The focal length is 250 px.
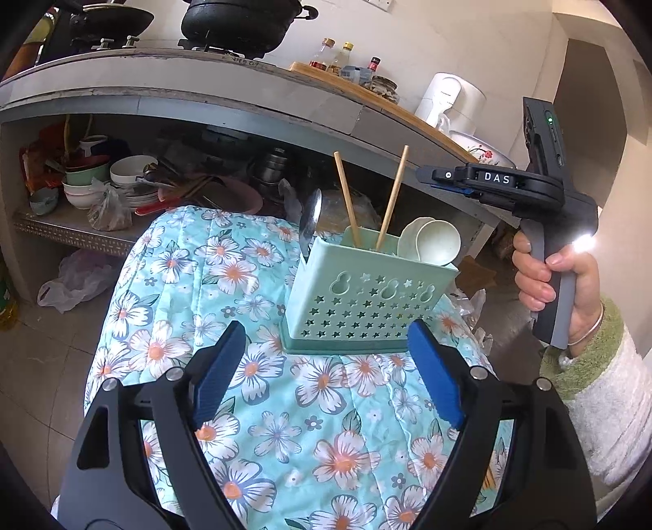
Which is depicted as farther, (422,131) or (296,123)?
(422,131)

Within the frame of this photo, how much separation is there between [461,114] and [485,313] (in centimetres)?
173.3

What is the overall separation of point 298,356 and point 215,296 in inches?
4.84

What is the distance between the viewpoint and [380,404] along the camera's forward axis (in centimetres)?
25.0

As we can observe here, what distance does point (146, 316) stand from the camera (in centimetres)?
21.8

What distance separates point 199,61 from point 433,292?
0.457 m

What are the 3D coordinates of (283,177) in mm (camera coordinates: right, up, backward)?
(-149, 279, -811)

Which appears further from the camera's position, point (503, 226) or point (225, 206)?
point (503, 226)

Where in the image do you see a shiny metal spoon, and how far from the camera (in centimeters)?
(311,220), 24.6 centimeters

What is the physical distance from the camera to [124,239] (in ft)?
1.476

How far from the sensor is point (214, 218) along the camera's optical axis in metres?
0.398

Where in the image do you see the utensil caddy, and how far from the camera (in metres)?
[363, 302], 0.264 metres

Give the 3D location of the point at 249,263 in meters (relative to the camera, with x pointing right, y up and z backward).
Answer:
(-0.113, -0.006, -0.350)

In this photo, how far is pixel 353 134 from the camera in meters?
0.367

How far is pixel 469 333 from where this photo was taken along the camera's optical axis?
1.372 feet

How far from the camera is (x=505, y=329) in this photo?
1.689m

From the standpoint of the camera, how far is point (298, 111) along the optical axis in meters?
0.328

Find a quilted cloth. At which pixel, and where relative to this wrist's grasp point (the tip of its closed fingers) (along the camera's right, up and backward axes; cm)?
(261, 412), offset (-6.2, -10.9, -6.6)

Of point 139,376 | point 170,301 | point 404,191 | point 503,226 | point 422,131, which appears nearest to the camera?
point 139,376

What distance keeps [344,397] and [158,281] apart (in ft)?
0.860
